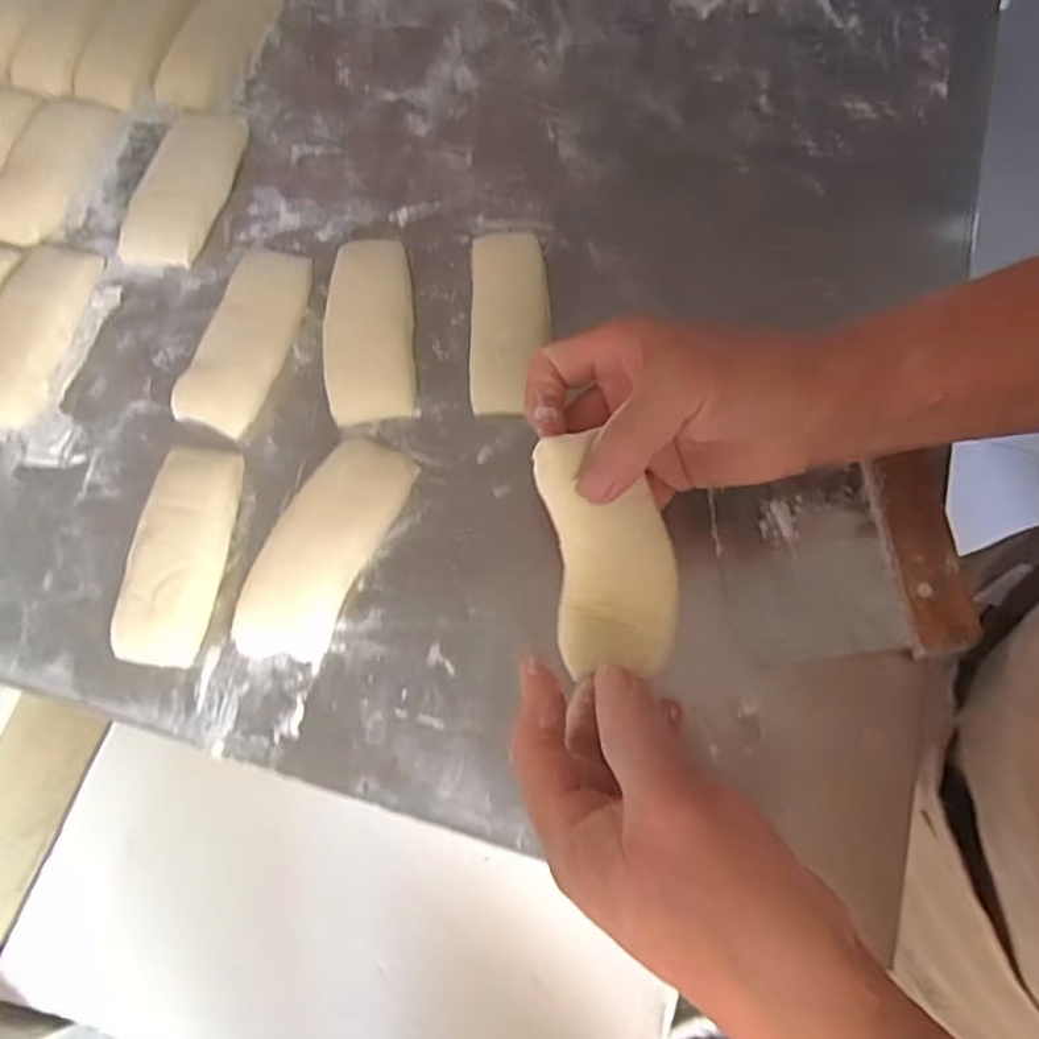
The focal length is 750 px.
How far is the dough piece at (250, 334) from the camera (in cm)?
43.5
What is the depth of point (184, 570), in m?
0.378
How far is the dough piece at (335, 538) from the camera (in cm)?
38.7
